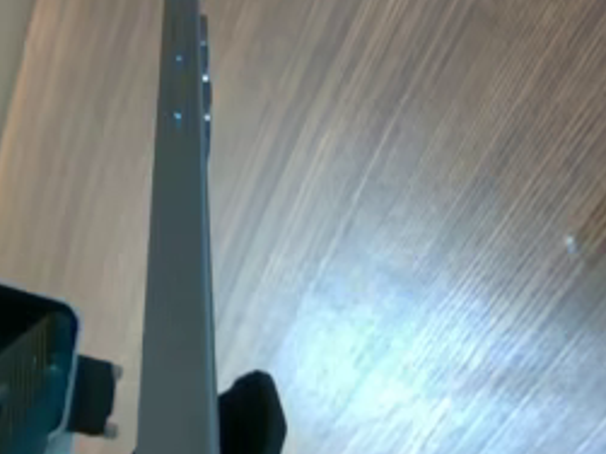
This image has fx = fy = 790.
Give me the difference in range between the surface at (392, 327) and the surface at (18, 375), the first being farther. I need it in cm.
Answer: 30.1 centimetres
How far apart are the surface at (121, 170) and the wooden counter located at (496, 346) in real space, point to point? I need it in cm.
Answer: 26.4 centimetres
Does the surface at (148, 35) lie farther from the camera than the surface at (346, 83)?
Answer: Yep
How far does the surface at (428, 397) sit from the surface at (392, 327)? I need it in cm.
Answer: 4.0 centimetres
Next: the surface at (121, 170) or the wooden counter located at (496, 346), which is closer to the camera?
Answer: The wooden counter located at (496, 346)
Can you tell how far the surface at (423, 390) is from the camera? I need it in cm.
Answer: 42.2 centimetres
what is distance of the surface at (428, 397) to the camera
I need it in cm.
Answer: 42.1 centimetres
